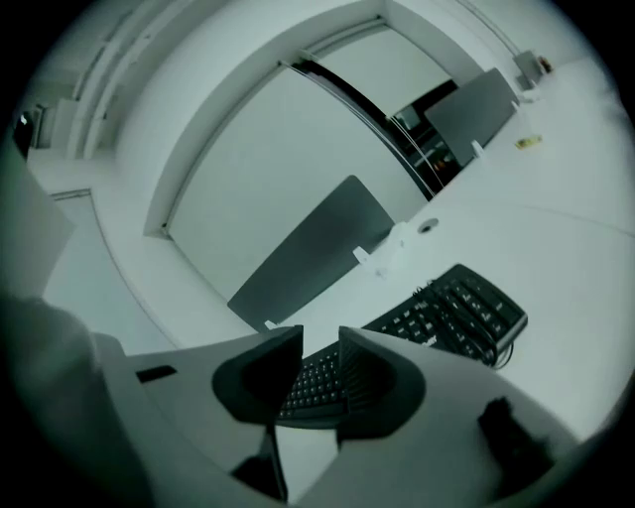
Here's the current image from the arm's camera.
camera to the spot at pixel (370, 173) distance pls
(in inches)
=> 23.7 in.
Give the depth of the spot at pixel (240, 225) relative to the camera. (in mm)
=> 727 mm.
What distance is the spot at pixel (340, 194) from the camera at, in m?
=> 0.455 m.
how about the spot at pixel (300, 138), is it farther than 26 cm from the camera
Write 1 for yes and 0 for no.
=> 1
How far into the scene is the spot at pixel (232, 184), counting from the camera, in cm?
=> 66.6 cm.
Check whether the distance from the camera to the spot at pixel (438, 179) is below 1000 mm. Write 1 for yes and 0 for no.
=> 1
